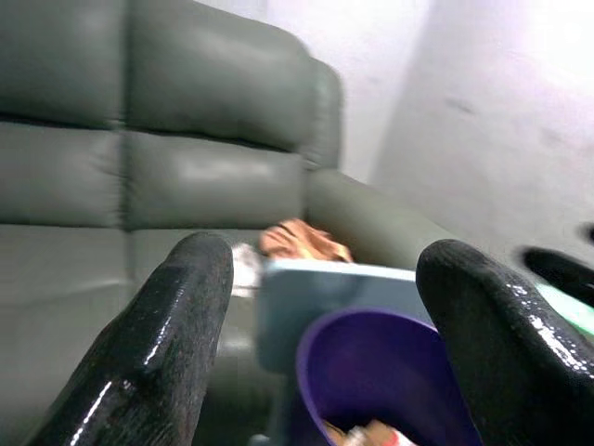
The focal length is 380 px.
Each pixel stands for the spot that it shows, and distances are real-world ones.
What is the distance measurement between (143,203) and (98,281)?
9.50 inches

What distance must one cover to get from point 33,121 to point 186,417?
105.0 centimetres

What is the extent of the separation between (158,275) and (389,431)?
0.644 meters

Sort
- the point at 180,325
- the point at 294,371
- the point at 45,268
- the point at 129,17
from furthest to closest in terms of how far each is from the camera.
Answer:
the point at 129,17 → the point at 45,268 → the point at 294,371 → the point at 180,325

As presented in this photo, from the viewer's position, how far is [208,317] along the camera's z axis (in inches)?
3.10

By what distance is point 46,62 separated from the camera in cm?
84.6

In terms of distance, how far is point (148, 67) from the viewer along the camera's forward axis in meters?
0.931

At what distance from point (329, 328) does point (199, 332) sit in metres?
0.493

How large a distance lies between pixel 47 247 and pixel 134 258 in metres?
0.183

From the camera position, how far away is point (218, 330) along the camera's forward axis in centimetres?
9.3

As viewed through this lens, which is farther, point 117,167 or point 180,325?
point 117,167

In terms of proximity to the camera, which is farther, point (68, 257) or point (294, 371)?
point (68, 257)

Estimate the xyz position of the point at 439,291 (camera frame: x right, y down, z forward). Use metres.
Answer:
(0.034, 0.017, 0.092)

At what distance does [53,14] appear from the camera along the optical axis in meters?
0.844

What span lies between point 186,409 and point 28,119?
3.453 feet

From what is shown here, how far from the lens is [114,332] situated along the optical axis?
60mm

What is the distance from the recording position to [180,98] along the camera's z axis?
0.967 metres

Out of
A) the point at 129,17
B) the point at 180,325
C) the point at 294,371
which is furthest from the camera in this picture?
the point at 129,17

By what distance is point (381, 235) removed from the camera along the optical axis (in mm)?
971

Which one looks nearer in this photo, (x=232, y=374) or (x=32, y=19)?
(x=232, y=374)

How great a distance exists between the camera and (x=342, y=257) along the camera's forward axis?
950 millimetres

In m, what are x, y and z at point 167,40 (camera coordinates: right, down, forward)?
(-0.332, -0.453, 0.936)

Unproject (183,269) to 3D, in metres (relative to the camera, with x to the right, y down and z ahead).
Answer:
(-0.024, 0.010, 0.077)
